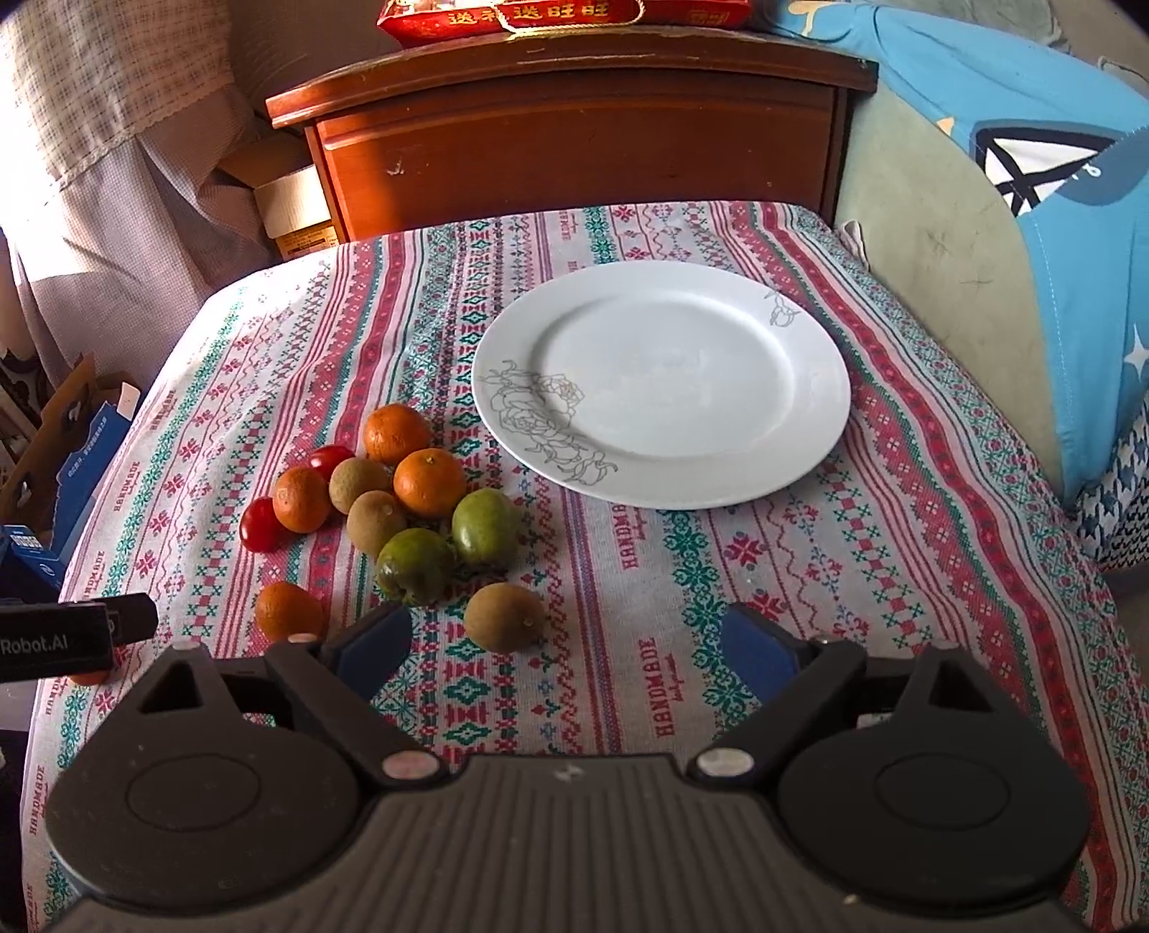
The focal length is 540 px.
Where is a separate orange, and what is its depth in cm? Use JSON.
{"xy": [429, 481], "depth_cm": 22.0}
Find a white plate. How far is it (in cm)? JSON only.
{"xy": [636, 383], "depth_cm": 27.5}
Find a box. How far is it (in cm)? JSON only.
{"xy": [273, 166], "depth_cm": 52.6}
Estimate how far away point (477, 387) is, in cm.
26.5
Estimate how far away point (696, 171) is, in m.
0.375
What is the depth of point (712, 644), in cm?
18.7
